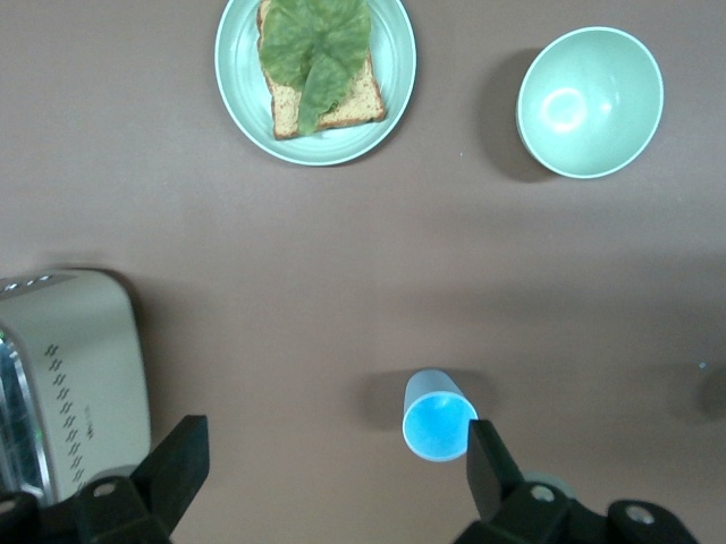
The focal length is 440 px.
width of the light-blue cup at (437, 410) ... 7.5 centimetres.
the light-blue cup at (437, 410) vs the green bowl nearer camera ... The green bowl.
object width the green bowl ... 13.2 centimetres.
